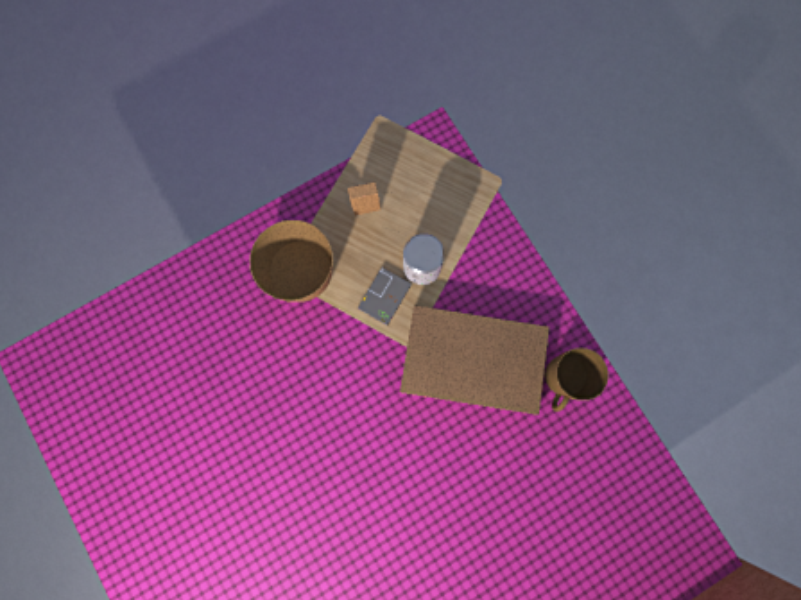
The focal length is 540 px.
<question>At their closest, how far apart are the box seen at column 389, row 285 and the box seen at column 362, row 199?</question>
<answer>11.7 cm</answer>
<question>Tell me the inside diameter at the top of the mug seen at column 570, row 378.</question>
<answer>8.8 cm</answer>
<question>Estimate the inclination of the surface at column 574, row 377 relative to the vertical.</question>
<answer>88 deg</answer>
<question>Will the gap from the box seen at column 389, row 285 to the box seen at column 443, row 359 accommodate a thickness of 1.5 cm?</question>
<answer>yes</answer>
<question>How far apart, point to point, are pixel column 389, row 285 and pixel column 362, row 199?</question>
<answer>17.2 cm</answer>
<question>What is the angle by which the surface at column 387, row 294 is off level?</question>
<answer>0 deg</answer>
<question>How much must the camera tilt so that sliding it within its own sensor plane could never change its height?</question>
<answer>10 deg</answer>
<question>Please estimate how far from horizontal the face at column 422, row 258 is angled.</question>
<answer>1 deg</answer>
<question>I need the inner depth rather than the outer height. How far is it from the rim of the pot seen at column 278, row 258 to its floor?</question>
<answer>8.9 cm</answer>
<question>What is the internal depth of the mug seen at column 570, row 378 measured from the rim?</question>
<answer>9.8 cm</answer>
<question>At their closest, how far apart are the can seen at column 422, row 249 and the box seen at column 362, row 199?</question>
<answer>10.7 cm</answer>
